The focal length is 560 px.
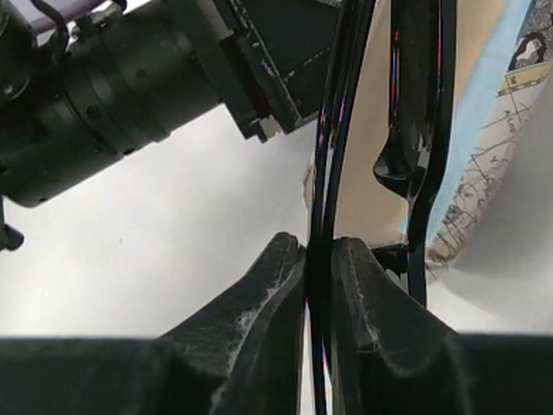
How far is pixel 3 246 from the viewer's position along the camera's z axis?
0.859 feet

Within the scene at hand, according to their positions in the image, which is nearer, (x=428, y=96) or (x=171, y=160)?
(x=428, y=96)

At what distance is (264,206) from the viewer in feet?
1.16

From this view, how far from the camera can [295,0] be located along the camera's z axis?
9.61 inches

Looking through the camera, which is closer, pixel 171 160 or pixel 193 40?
pixel 193 40

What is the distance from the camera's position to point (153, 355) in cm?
3.8

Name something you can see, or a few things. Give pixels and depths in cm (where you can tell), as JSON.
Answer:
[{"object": "folded black sunglasses", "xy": [396, 84]}, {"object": "open patterned case", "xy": [518, 114], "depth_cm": 20.1}]

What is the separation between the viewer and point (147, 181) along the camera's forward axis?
46.1 centimetres

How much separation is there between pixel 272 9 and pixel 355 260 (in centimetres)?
15.6

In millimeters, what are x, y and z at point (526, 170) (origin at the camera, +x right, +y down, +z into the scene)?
(108, -16, 233)

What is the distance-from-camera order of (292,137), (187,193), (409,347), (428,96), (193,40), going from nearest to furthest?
(409,347) → (428,96) → (193,40) → (292,137) → (187,193)

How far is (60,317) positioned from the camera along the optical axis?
1.732 feet

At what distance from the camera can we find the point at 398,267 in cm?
12.5

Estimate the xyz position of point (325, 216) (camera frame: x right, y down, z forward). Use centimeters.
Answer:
(1.1, 0.2, 12.2)

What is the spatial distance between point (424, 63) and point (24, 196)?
0.20m

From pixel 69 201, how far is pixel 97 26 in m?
0.35

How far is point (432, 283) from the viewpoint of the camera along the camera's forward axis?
0.846ft

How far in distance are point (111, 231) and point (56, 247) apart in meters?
0.11
